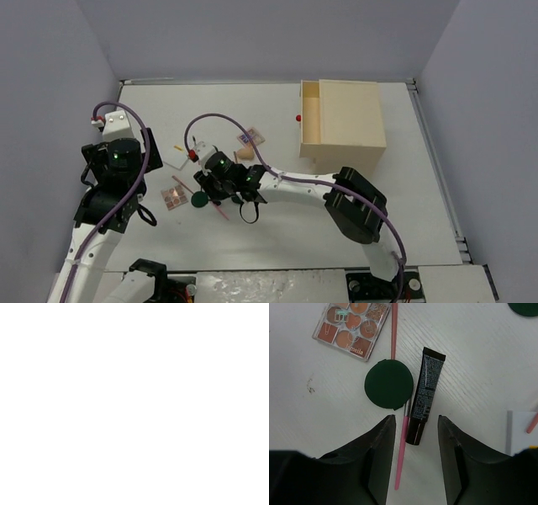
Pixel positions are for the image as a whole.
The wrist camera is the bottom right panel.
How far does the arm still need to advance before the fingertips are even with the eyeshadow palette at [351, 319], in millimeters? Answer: 115 millimeters in the pointing direction.
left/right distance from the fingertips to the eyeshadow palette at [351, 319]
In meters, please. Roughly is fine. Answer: 0.07 meters to the left.
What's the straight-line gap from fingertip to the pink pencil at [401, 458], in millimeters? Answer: That's about 81 millimeters.
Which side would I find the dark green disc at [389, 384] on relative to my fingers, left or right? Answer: Left, I think.
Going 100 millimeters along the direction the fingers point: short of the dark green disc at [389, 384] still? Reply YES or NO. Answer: NO.
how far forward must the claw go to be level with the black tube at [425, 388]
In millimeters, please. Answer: Roughly 49 millimeters ahead of the tips.
